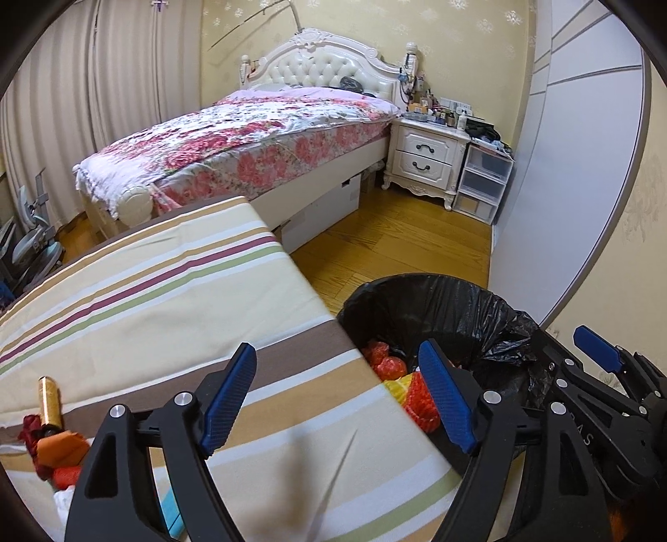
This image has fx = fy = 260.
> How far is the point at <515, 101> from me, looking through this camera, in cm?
Roughly 118.5cm.
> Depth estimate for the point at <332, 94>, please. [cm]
Roughly 142.7cm.
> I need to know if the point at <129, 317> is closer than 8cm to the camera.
No.
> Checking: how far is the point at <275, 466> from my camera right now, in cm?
Roughly 11.6cm.
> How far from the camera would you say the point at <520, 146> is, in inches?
Roughly 45.8in.
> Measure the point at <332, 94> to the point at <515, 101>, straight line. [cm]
Roughly 138.0cm.
